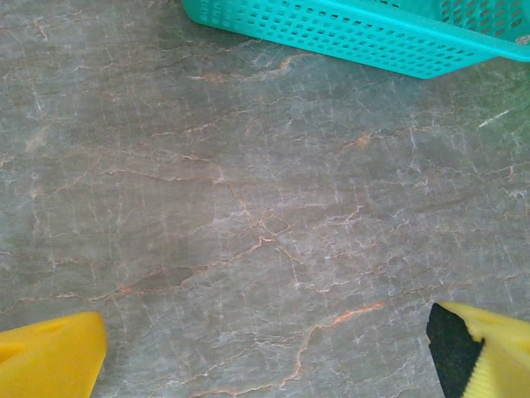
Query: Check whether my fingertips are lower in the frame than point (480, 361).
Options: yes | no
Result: no
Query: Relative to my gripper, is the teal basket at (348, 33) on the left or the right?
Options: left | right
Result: right
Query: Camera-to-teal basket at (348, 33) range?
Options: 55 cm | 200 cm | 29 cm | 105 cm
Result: 29 cm
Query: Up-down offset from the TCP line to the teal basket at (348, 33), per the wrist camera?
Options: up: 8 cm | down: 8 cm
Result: up: 8 cm
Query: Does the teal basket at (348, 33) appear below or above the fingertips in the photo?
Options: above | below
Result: above
